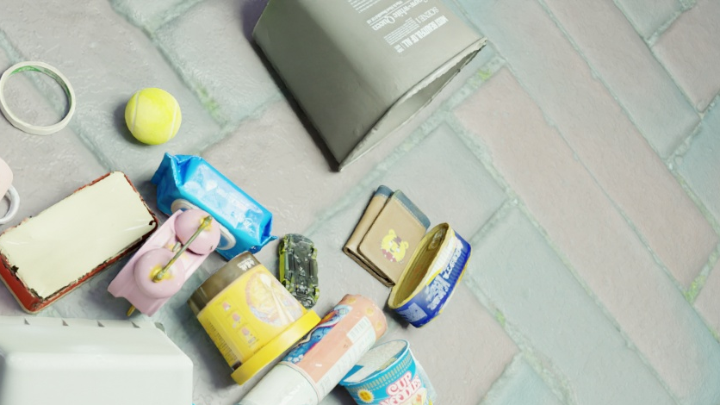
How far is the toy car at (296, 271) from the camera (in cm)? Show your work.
Edges: (300, 234), (304, 307)
Physical size ≈ 9.1 cm
Apparent size = √((304 − 300)² + (307 − 234)²) = 73 px
Focal length ≈ 790 px
Depth = focal length × physical size ÷ apparent size = 790 × 9.1 ÷ 73 = 98.5 cm
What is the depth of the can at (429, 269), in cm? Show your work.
Edges: (457, 232), (403, 320)
Physical size ≈ 13.5 cm
Apparent size = √((457 − 403)² + (320 − 232)²) = 103 px
Depth = focal length × physical size ÷ apparent size = 790 × 13.5 ÷ 103 = 103.5 cm
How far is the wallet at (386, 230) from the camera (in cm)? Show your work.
Edges: (408, 198), (366, 270)
Physical size ≈ 11.1 cm
Apparent size = √((408 − 366)² + (270 − 198)²) = 83 px
Depth = focal length × physical size ÷ apparent size = 790 × 11.1 ÷ 83 = 105.7 cm
